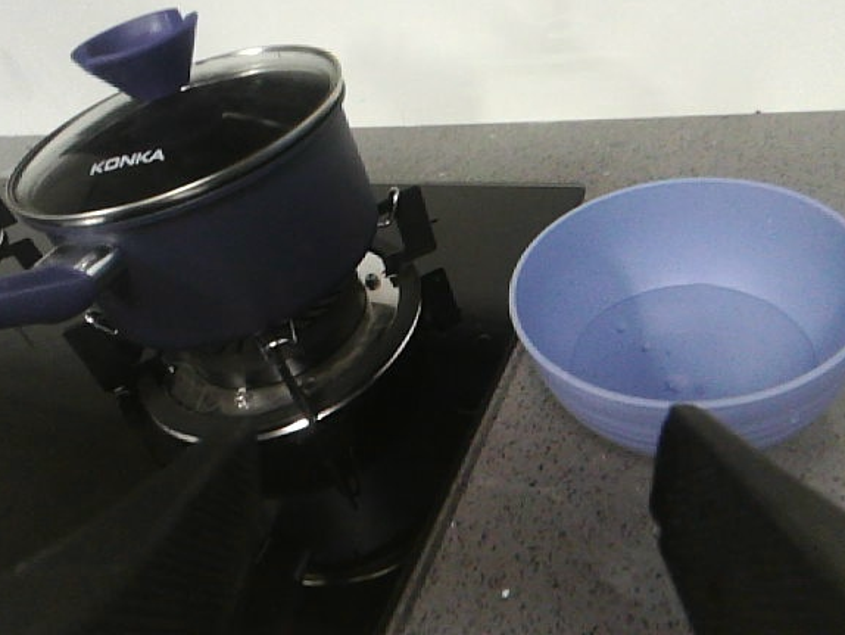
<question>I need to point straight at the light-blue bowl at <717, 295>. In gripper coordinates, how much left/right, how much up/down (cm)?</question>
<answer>The gripper should go 12.3 cm right and 6.2 cm down.</answer>
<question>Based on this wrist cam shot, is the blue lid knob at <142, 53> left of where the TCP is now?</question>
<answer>Yes</answer>
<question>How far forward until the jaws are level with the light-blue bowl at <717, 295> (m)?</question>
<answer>Around 0.216 m to go.</answer>
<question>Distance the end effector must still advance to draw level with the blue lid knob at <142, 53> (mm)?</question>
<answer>252 mm.</answer>
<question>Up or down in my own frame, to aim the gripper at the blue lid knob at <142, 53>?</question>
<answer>For pointing at the blue lid knob at <142, 53>, the required vertical shift in the gripper frame is up.</answer>
